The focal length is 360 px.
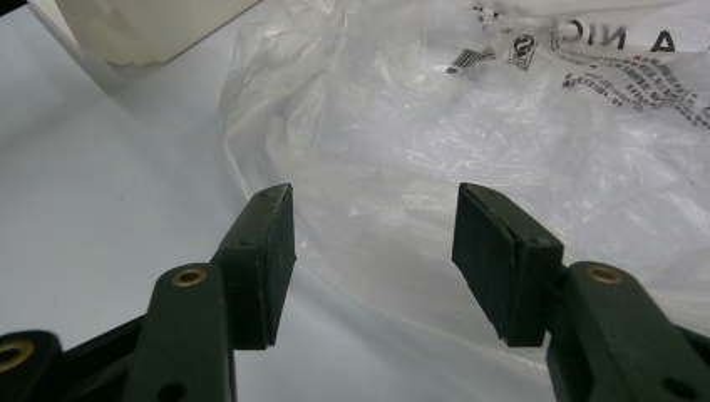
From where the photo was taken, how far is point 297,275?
0.180 meters

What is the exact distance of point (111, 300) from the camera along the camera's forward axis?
19.3cm

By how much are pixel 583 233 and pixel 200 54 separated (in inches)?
12.34

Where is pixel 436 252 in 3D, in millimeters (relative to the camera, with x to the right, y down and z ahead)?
(39, 24, 173)

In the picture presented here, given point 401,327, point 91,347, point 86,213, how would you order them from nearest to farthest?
1. point 91,347
2. point 401,327
3. point 86,213

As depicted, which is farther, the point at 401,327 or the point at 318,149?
the point at 318,149

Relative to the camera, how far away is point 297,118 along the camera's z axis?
233 millimetres

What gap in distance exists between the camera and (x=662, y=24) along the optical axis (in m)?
0.218

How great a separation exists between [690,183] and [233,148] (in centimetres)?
24.2

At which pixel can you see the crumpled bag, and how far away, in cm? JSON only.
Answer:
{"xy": [468, 133], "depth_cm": 20.9}

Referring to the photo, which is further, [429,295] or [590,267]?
[429,295]

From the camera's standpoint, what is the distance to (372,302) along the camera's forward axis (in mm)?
166

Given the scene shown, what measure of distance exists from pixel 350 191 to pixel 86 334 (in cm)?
15.5

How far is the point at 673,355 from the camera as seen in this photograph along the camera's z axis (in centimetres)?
5.1

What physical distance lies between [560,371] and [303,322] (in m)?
0.119

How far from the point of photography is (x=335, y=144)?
22.3 centimetres

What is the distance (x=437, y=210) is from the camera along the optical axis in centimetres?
18.5

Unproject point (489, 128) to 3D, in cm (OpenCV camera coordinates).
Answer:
(7.8, -4.2, 20.7)
